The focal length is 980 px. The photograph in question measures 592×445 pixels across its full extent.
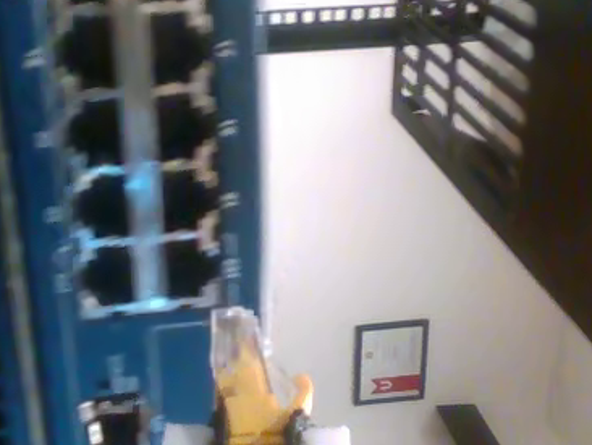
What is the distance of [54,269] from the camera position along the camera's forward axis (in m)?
0.178

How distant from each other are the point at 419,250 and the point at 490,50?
12.411 feet

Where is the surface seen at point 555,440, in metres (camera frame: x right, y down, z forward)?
(1.237, 1.043, 4.752)

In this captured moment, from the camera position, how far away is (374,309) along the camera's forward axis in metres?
4.379

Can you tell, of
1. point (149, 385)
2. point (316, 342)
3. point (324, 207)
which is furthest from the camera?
point (316, 342)

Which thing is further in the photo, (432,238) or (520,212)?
(432,238)

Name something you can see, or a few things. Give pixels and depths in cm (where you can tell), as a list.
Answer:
- cable (254, 408)
- switch (13, 337): 17.3 cm

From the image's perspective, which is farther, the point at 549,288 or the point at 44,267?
the point at 549,288

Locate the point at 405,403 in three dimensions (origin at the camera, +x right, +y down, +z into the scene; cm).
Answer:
(52.8, 87.7, 478.0)

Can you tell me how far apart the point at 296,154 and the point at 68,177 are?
3.744 metres

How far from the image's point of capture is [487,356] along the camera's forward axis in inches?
184.37

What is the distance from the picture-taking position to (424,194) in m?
4.094

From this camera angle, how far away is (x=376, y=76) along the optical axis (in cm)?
381.1

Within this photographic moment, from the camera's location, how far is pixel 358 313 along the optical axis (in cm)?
437.2

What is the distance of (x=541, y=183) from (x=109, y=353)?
0.932 ft

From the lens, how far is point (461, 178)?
53.2cm

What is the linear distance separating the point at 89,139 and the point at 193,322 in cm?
4.2

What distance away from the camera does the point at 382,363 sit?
4.650 meters
